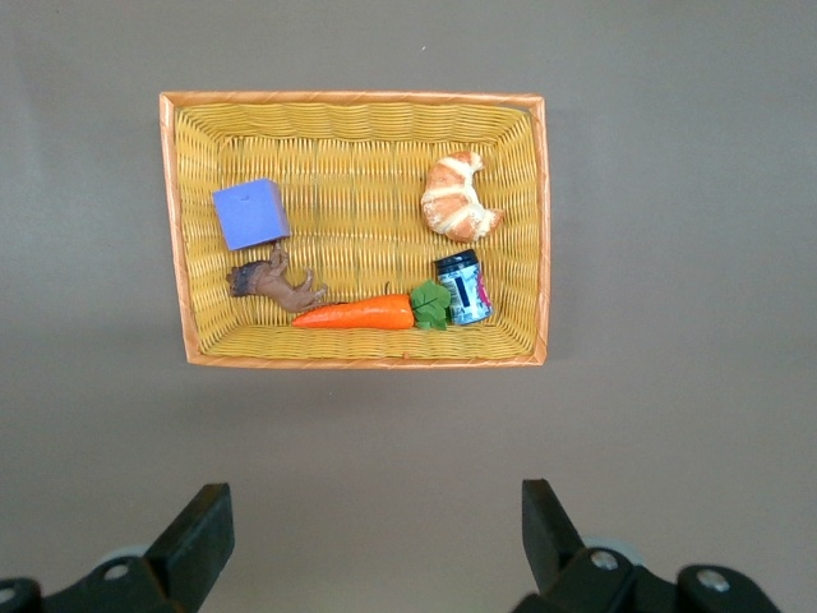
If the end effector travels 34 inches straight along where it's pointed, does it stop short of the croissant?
no

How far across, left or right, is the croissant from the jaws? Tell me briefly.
Approximately 2.4 inches right.

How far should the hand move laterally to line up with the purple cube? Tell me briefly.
Probably 5.9 inches left.

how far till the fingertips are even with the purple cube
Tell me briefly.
14.1 inches more.

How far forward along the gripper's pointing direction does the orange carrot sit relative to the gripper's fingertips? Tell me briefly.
About 15.5 inches along the axis.

